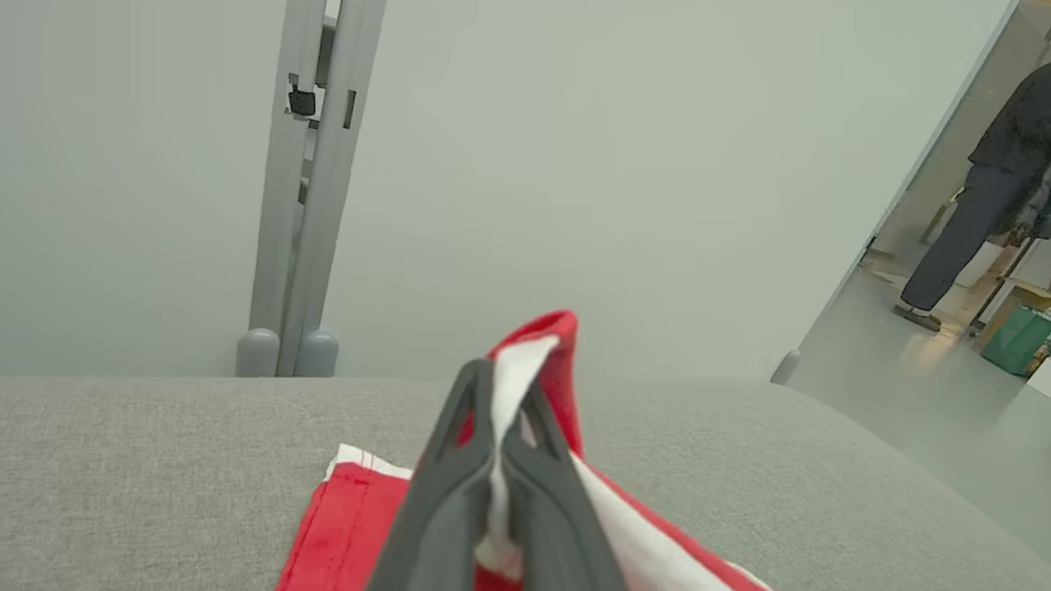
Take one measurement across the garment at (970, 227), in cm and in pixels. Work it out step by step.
Actual size ≈ 77.0 cm
Edge pixels: (924, 309), (1003, 169)
Apparent size = √((1003 − 924)² + (309 − 169)²) = 161 px
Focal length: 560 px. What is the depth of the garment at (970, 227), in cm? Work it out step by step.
Distance from the camera = focal length × actual size / apparent size = 560 × 77.0 / 161 = 267.8 cm
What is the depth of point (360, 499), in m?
0.252
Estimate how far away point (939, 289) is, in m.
2.891
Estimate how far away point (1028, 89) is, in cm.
259.7
